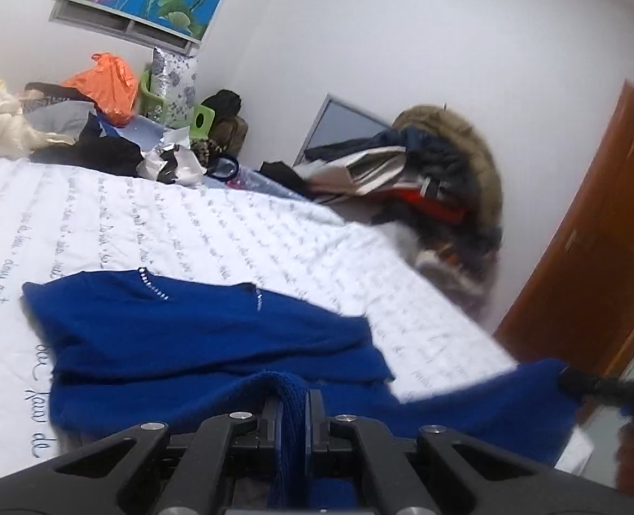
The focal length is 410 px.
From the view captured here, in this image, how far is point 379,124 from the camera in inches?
98.43

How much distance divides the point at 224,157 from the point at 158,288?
3.074 ft

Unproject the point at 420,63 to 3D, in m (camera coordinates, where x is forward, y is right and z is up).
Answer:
(2.374, 0.670, 1.271)

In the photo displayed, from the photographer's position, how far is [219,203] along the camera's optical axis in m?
0.944

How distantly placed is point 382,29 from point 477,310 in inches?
76.67

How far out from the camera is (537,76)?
2050 millimetres

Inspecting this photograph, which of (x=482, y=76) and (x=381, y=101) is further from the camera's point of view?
(x=381, y=101)

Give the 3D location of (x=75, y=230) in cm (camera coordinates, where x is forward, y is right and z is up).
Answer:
(54.0, -36.4, 5.0)

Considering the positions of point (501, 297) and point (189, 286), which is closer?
point (189, 286)

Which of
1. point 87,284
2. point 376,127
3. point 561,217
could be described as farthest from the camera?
point 376,127

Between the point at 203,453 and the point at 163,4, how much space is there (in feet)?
9.269

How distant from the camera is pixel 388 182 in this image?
6.719 ft

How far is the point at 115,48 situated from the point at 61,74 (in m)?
0.379

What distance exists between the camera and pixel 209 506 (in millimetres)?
57

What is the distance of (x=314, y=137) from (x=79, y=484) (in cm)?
284.2

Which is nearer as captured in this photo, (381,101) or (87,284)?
(87,284)

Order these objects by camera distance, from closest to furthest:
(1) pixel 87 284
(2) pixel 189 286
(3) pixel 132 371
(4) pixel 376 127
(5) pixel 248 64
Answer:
1. (3) pixel 132 371
2. (1) pixel 87 284
3. (2) pixel 189 286
4. (4) pixel 376 127
5. (5) pixel 248 64

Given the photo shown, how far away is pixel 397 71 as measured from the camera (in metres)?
2.455

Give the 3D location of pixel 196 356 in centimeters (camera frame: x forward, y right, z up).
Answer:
(41.2, -12.9, -10.4)

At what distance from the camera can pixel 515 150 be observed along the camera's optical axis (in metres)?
2.179

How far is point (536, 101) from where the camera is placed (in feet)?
6.822

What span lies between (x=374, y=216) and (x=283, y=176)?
54.7cm

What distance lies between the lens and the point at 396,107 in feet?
8.145
